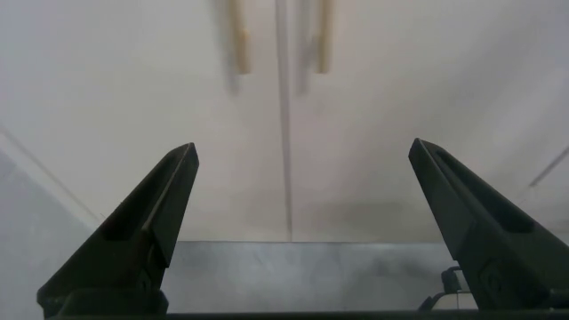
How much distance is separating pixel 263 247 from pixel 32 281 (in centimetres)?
55.0

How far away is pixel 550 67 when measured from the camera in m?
0.327

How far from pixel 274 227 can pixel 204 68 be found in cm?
40.9

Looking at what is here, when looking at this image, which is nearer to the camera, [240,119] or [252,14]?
[252,14]

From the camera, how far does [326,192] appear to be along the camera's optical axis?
533 millimetres

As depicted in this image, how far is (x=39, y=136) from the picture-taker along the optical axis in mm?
418

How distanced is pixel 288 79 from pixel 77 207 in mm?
526

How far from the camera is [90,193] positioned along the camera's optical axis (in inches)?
21.26

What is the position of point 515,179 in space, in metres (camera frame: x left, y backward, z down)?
(-0.400, -0.497, 0.026)

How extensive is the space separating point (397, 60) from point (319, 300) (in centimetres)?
62.5

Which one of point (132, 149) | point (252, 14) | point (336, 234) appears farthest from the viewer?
point (336, 234)

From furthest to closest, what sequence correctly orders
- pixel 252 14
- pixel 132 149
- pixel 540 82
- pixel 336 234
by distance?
pixel 336 234 > pixel 132 149 > pixel 540 82 > pixel 252 14

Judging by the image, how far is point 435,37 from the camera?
298mm

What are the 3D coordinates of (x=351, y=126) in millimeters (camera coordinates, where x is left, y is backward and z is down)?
(-92, -402, -52)

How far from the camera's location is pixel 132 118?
39.0 centimetres

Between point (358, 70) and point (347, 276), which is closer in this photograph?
point (358, 70)

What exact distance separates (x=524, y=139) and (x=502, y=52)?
0.591 feet

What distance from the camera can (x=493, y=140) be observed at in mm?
424

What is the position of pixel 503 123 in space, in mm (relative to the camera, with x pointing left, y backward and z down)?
(-303, -396, -57)

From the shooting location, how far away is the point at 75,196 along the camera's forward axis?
54.9 cm

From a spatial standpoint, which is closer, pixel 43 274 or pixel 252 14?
pixel 252 14

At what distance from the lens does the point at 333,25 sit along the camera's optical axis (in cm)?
28.8

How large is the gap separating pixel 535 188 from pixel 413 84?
14.67 inches
